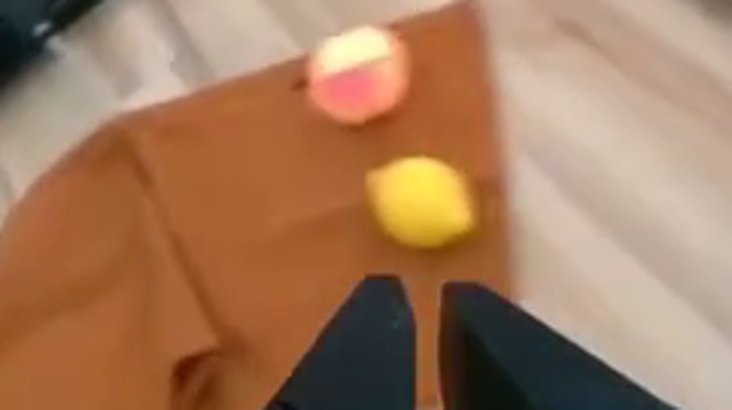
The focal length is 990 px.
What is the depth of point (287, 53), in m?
0.612
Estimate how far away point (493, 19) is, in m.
0.559
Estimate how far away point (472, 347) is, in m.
0.089
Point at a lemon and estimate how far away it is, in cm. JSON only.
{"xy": [420, 192], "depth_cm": 47.2}
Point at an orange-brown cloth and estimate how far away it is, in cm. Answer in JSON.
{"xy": [189, 241], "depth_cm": 55.5}
